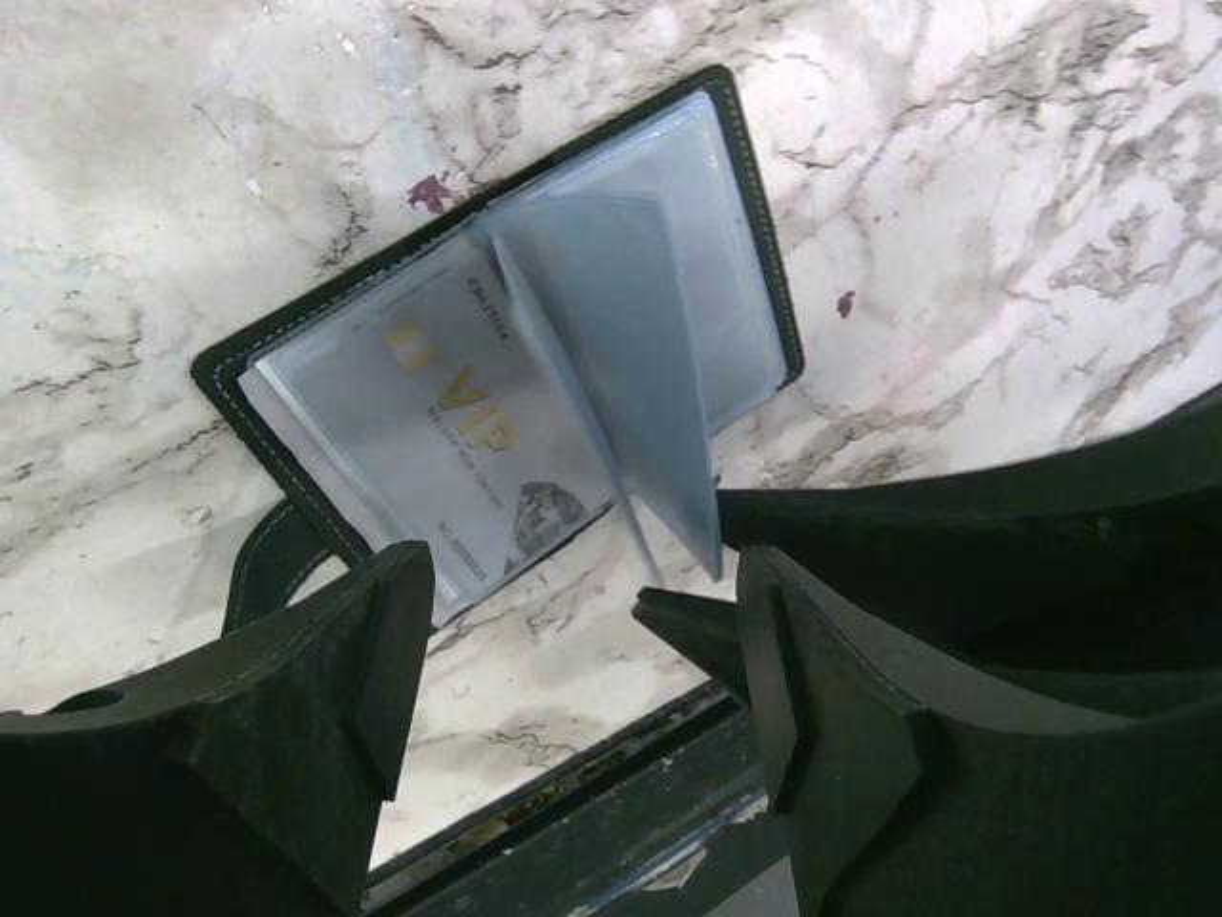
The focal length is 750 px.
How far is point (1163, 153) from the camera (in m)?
0.326
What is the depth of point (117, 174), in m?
0.150
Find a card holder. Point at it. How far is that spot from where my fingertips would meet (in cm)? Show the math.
Where the fingertips would meet: pixel (583, 562), depth ≈ 14.9 cm
Card holder: pixel (537, 362), depth ≈ 20.2 cm
Ahead = object depth - fingertip depth = 20.2 - 14.9 = 5.3 cm
Right of the fingertips ≈ -1.5 cm
Down from the fingertips ≈ -4.7 cm
Distance = sqrt(ahead^2 + right^2 + down^2) = sqrt(5.3^2 + (-1.5)^2 + (-4.7)^2) = 7.2 cm
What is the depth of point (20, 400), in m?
0.157
